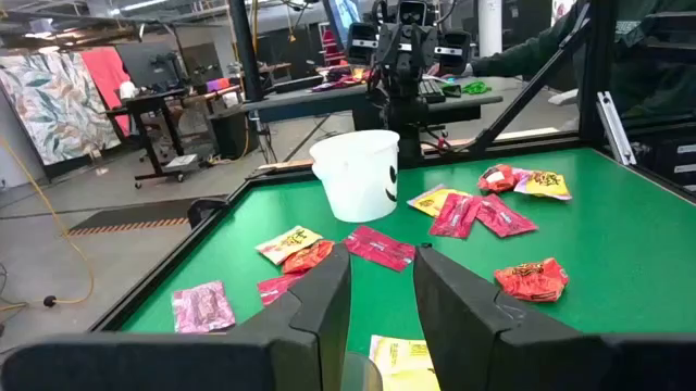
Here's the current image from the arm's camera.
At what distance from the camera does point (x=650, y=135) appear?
671 mm.
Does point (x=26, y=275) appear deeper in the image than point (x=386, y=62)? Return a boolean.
True
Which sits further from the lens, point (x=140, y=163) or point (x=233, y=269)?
Point (x=140, y=163).
